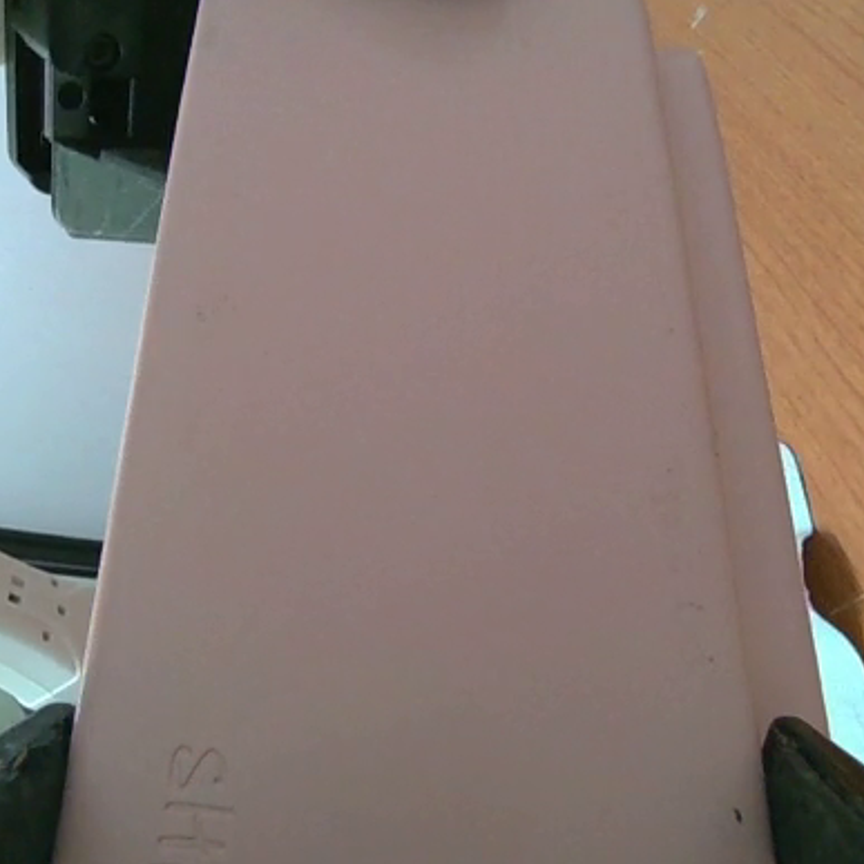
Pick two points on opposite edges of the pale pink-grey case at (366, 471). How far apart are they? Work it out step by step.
Actual size ≈ 8.2 cm
Endpoints: (125, 438), (788, 529)
Apparent size = sqrt((788 - 125)^2 + (529 - 438)^2) = 669 px
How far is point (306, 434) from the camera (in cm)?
10.0
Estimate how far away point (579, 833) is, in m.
0.09
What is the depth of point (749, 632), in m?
0.10
